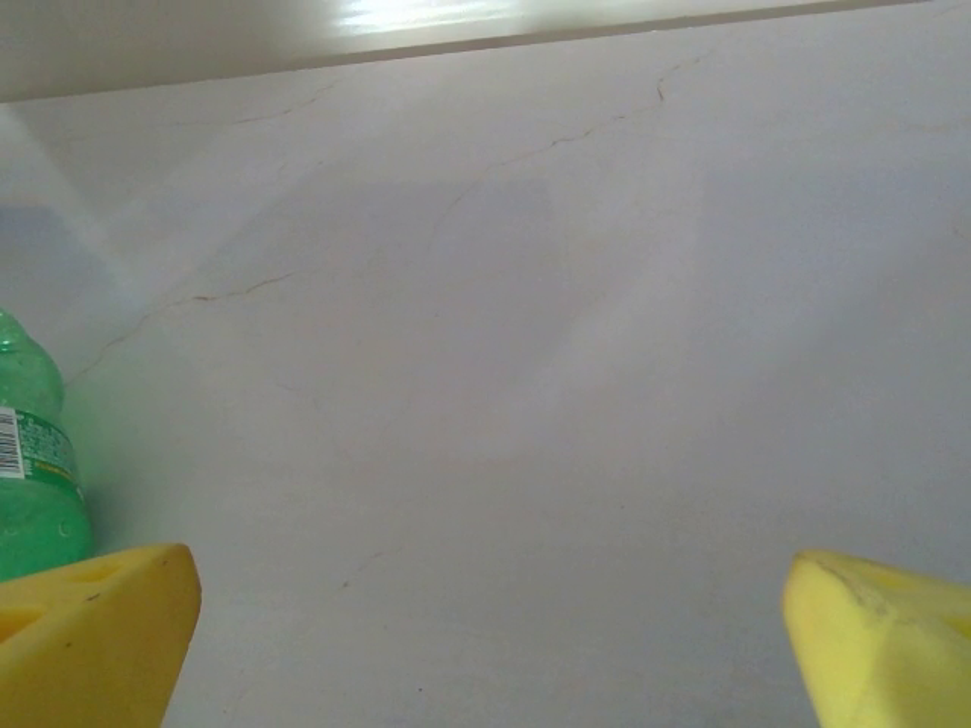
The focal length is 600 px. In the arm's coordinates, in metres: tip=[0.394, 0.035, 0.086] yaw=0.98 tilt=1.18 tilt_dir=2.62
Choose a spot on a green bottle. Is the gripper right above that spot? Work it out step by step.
Green bottle: at (46, 530)
Where the gripper would land: (536, 685)
Offset right in the image ~ -0.135 m
Offset up in the image ~ 0.036 m
Image right, in the arm's axes = (cos(yaw), sin(yaw)) = (cos(0.98), sin(0.98)) = (0.557, 0.830)
Image up, in the arm's axes = (-sin(yaw), cos(yaw)) = (-0.830, 0.557)
Move = offset right * image right + offset up * image up = -0.135 * (0.557, 0.830) + 0.036 * (-0.830, 0.557) = (-0.105, -0.092) m
Target = tip + move = (0.394, 0.035) + (-0.105, -0.092) = (0.289, -0.057) m
Length of the move = sqrt((-0.105)**2 + (-0.092)**2) = 0.140 m
Lined up (within 0.02 m)? 0.140 >= 0.02, so no
